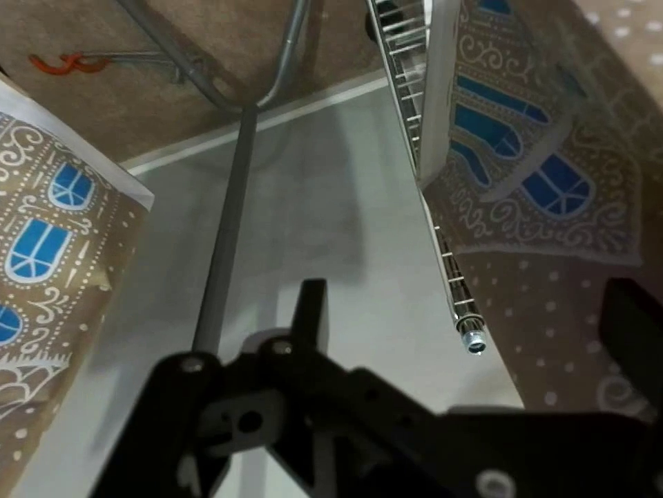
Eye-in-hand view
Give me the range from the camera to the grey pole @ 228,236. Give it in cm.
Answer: Approx. 72.0 cm.
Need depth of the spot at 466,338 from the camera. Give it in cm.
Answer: Approx. 43.3 cm.
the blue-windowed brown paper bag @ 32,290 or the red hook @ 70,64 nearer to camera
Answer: The blue-windowed brown paper bag.
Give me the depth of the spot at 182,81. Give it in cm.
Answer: Approx. 133.6 cm.
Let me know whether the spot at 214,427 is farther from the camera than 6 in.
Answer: No.
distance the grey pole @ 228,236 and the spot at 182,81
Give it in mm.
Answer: Approx. 777 mm.
